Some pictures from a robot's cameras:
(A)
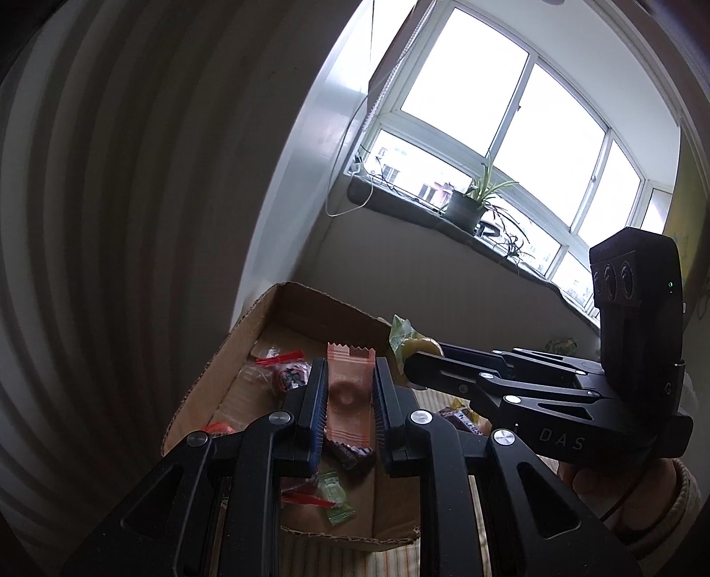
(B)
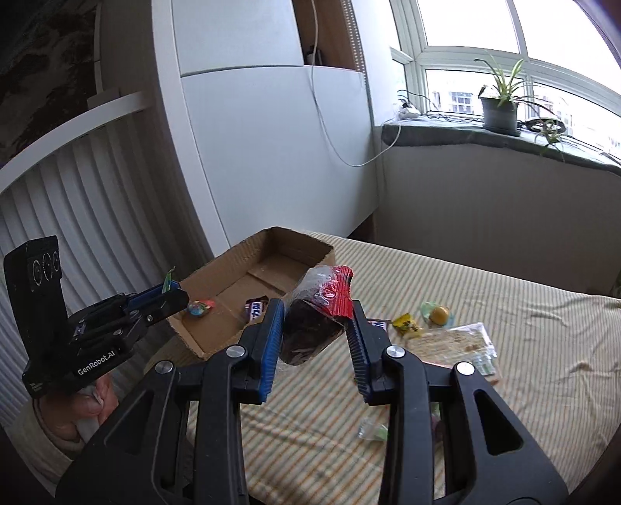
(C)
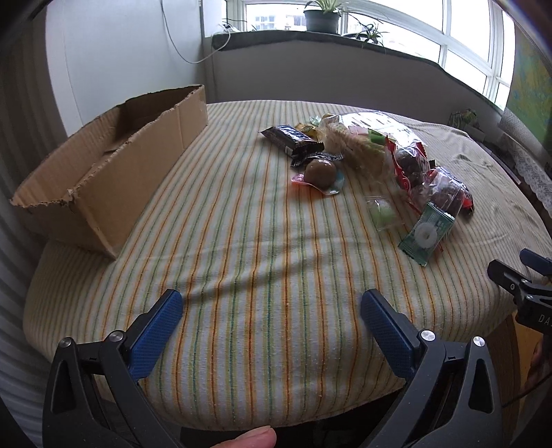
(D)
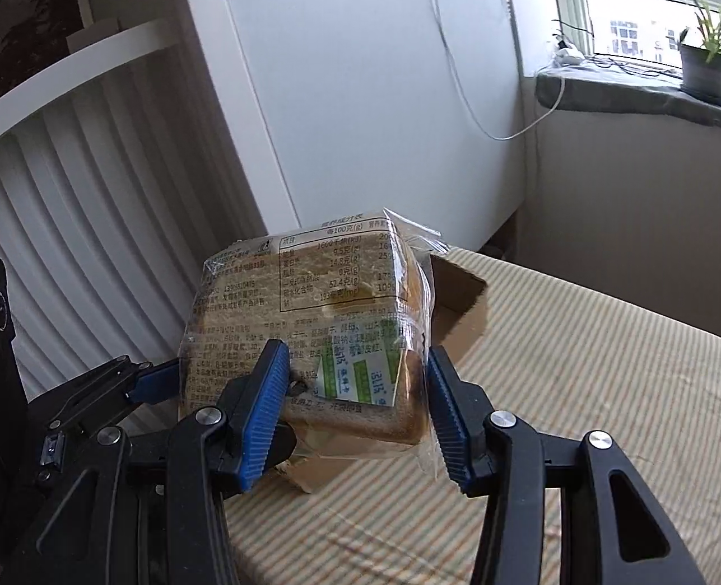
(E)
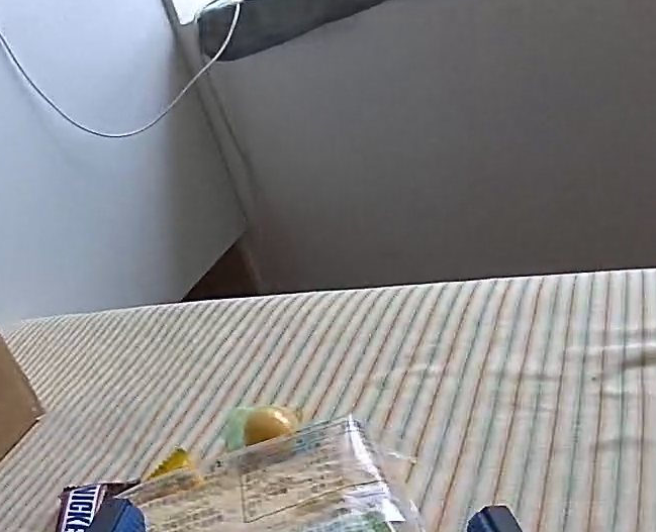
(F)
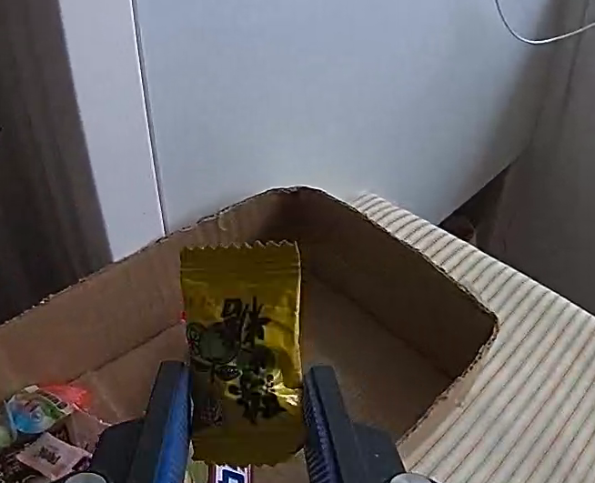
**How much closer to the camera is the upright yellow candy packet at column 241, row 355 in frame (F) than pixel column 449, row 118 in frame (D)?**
36.4 cm

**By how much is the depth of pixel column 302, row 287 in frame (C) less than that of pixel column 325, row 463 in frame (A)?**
8.9 cm

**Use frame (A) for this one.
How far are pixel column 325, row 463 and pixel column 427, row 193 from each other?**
151.2 cm

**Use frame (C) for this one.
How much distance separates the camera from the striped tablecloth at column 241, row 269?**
12.0 cm

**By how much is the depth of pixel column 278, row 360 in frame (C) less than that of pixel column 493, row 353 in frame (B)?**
9.6 cm

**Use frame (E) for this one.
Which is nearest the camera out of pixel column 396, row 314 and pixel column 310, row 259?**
pixel column 396, row 314

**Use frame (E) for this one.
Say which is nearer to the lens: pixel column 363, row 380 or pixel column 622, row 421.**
pixel column 622, row 421

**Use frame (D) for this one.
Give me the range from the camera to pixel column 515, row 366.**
31.3 cm

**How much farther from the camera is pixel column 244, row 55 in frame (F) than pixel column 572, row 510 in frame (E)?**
10.6 cm

